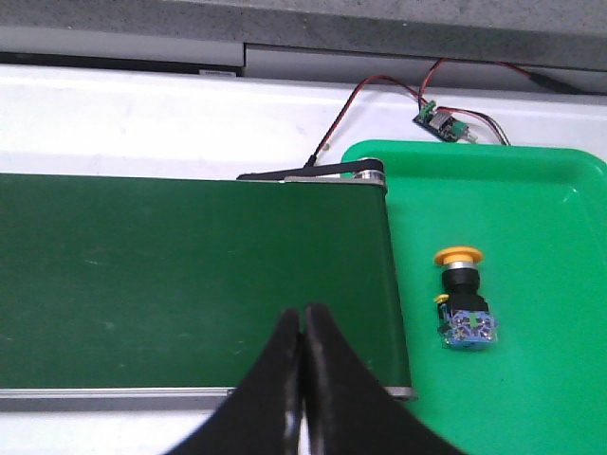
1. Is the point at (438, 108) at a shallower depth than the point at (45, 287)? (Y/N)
N
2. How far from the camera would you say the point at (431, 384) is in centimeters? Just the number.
34.5
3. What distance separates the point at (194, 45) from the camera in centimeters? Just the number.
46.8
